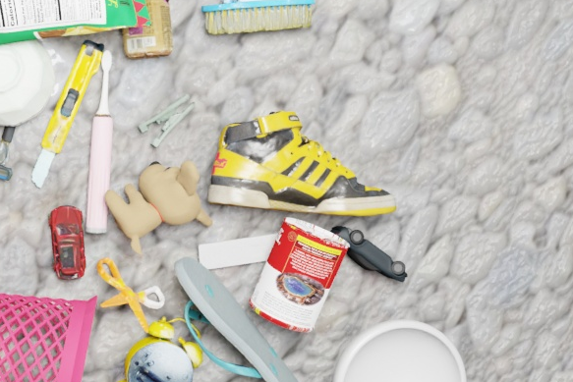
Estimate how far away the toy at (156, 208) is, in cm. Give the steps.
Edge pixels: (109, 211), (199, 175)
Real size parallel to the image plane ≈ 11.6 cm
Apparent size = √((199 - 109)² + (211 - 175)²) = 97 px
Focal length ≈ 900 px
Depth = focal length · real size / apparent size = 900 · 11.6 / 97 = 107.6 cm
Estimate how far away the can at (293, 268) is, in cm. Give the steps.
Edge pixels: (319, 226), (276, 324)
Real size parallel to the image plane ≈ 13.1 cm
Apparent size = √((319 - 276)² + (324 - 226)²) = 107 px
Depth = focal length · real size / apparent size = 900 · 13.1 / 107 = 110.2 cm
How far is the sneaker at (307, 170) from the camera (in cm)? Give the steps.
Edge pixels: (209, 183), (395, 203)
Real size parallel to the image plane ≈ 23.1 cm
Apparent size = √((395 - 209)² + (203 - 183)²) = 187 px
Depth = focal length · real size / apparent size = 900 · 23.1 / 187 = 111.2 cm
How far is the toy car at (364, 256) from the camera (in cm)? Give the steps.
Edge pixels: (332, 227), (403, 280)
Real size parallel to the image plane ≈ 11.4 cm
Apparent size = √((403 - 332)² + (280 - 227)²) = 89 px
Depth = focal length · real size / apparent size = 900 · 11.4 / 89 = 115.3 cm
